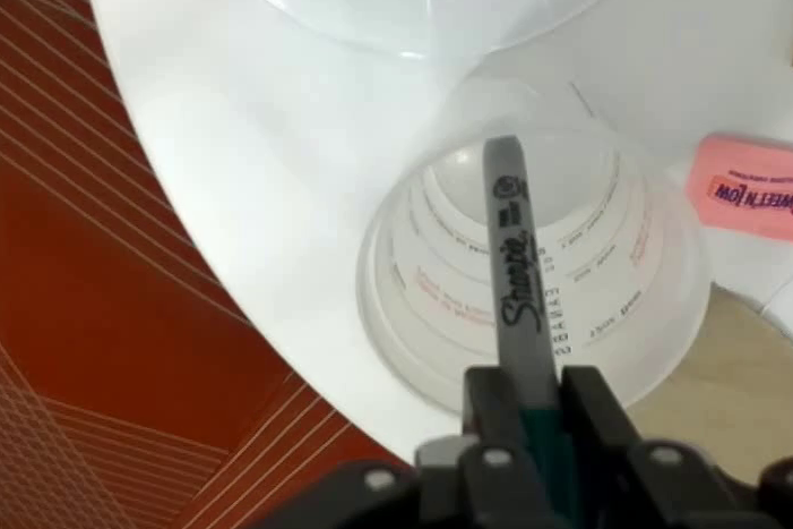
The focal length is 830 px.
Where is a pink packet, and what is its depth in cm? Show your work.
Location: (773, 190)
Edges: (769, 237), (785, 147)
Apparent size = √((785 − 769)² + (237 − 147)²) = 91 px
Actual size ≈ 3.5 cm
Distance = focal length × actual size ÷ apparent size = 830 × 3.5 ÷ 91 = 31.9 cm
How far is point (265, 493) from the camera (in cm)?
77.8
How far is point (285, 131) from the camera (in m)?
0.321
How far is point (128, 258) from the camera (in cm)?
66.3
